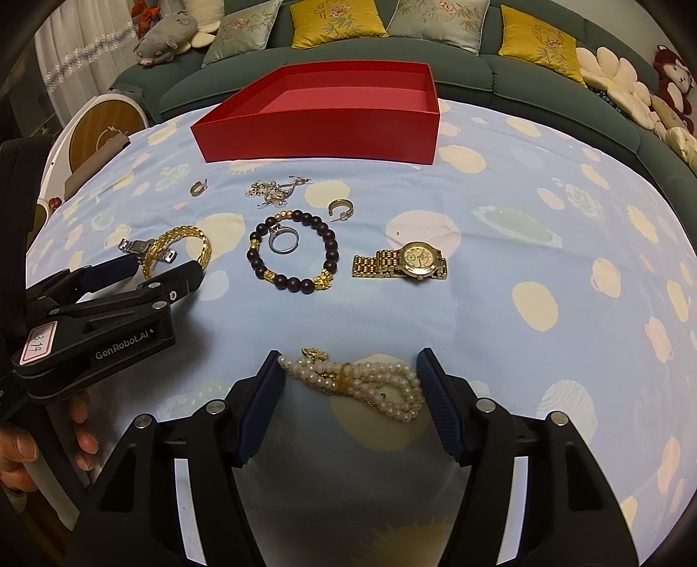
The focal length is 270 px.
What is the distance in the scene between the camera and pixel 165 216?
8.08 inches

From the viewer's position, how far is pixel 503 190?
0.19 metres

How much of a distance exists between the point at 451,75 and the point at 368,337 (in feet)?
2.87

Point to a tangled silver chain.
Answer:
(275, 192)

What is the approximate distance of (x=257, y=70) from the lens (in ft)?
2.37

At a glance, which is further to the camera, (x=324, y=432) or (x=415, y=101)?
(x=415, y=101)

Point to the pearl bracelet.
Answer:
[362, 382]

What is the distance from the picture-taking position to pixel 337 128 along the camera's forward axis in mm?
195

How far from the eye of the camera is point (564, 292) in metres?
0.13

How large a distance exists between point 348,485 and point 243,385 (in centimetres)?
6.4

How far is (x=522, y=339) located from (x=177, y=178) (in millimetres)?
347

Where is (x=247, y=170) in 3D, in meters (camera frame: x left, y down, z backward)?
(0.095, -0.106, -0.225)

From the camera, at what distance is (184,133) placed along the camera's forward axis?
12.80 inches

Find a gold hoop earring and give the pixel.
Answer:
[341,207]

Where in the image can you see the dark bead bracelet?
(294, 249)

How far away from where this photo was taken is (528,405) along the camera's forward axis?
10.2cm

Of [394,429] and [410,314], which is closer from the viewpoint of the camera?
[394,429]

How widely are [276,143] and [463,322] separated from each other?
0.21m

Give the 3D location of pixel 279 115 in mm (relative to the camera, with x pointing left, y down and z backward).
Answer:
(59, -142, -191)

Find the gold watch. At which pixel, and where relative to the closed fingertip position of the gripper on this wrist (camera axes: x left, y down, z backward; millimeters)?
[405,262], offset (-30, -48, -13)

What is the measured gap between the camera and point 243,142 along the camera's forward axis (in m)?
0.22

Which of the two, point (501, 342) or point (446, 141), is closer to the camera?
point (501, 342)
